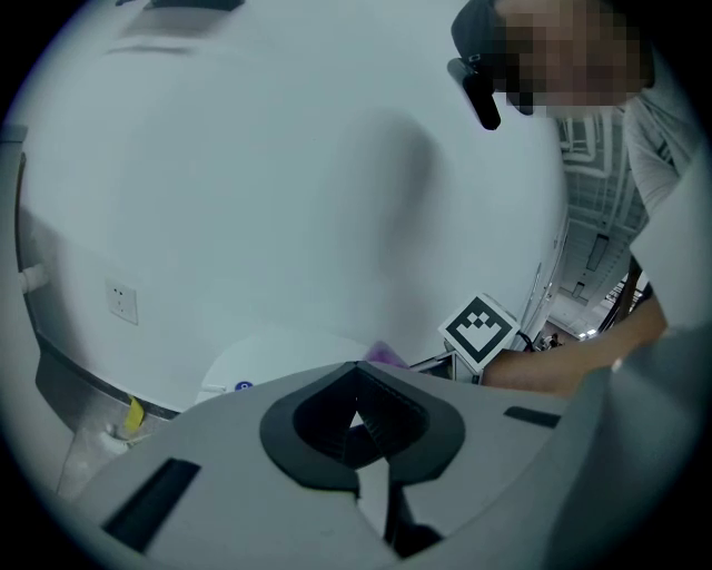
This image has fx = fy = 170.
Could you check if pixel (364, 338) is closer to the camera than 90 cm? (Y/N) Y
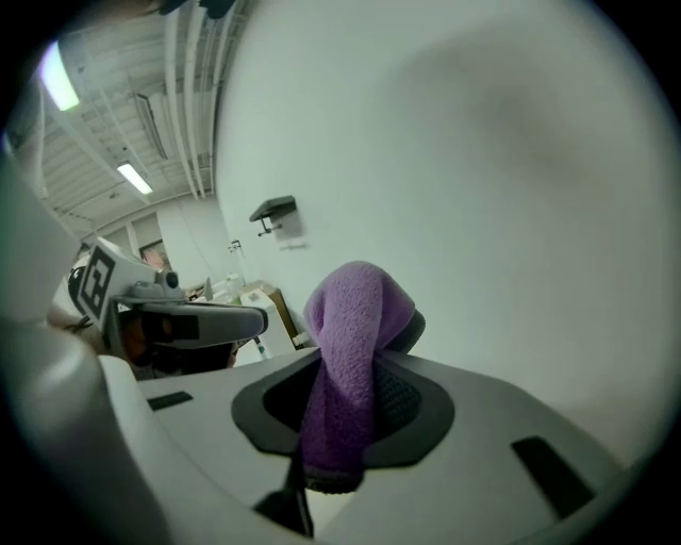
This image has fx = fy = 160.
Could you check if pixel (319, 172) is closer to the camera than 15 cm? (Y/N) N
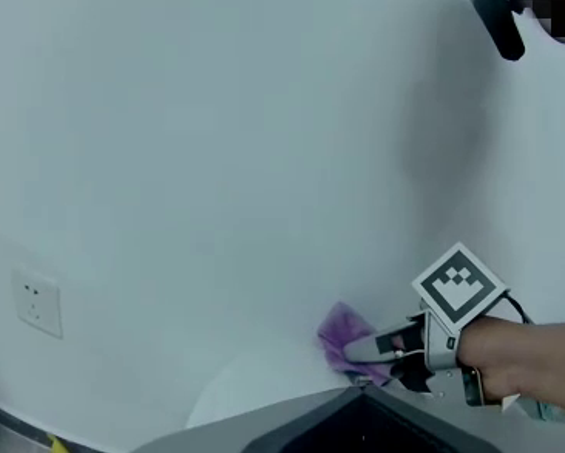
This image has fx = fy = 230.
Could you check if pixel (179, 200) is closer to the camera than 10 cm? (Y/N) N
